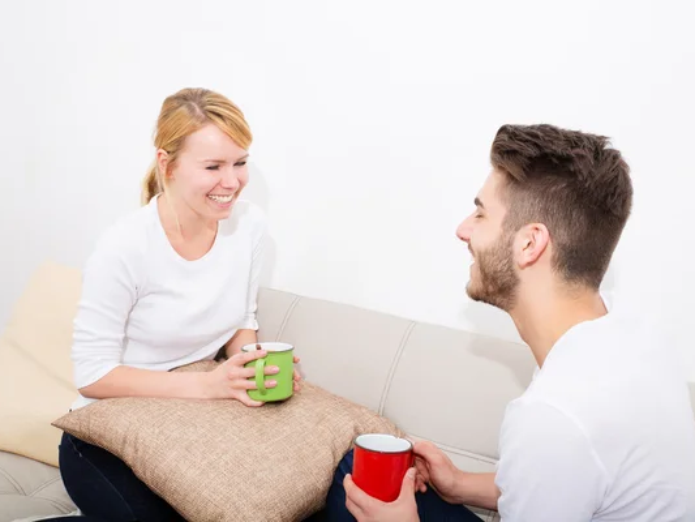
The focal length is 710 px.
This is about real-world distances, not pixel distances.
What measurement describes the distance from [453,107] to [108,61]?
4.06 feet

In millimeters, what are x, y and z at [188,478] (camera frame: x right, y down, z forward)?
(-280, 382, 1259)

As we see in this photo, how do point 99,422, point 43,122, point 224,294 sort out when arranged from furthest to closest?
point 43,122 → point 224,294 → point 99,422

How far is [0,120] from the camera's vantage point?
259cm

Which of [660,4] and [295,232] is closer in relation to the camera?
[660,4]

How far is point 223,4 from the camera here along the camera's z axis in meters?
2.05

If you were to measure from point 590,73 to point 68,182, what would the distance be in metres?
1.77

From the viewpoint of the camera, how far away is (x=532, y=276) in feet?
3.55

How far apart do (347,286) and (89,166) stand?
3.54 ft

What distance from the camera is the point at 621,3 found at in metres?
1.46

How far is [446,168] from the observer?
5.60ft

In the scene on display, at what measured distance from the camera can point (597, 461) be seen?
0.86 meters

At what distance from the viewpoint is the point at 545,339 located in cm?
108

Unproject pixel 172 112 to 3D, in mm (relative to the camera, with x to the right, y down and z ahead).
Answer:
(-397, -336, 1626)

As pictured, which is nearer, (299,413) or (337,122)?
(299,413)

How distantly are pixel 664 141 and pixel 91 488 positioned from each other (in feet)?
4.51

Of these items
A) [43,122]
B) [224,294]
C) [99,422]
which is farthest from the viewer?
[43,122]

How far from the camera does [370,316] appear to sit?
5.61 ft

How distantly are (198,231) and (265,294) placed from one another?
0.30m

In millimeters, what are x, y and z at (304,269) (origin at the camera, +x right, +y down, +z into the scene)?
(-120, 24, 1987)

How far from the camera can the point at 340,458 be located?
4.51 ft

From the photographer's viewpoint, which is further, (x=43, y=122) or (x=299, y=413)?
(x=43, y=122)

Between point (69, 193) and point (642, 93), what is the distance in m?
1.87
